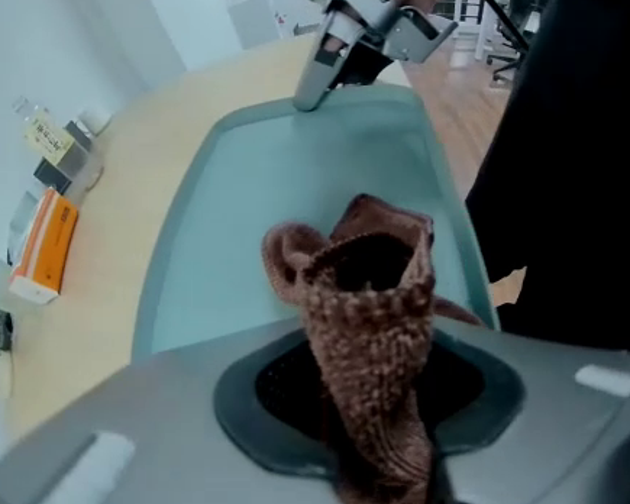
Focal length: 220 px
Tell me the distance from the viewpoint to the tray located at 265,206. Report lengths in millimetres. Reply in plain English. It's roughly 180mm from the lens.
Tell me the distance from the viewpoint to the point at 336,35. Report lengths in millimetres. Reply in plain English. It's roughly 132mm from the lens.
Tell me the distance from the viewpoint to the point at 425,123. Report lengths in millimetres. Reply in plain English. It's roughly 156mm from the lens.
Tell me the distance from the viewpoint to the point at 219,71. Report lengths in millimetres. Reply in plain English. It's roughly 372mm from the lens.
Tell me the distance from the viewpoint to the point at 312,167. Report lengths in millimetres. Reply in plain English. It's roughly 182mm from the lens.
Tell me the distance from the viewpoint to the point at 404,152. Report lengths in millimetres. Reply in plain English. It's roughly 160mm from the lens.
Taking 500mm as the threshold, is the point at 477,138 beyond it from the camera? Yes.
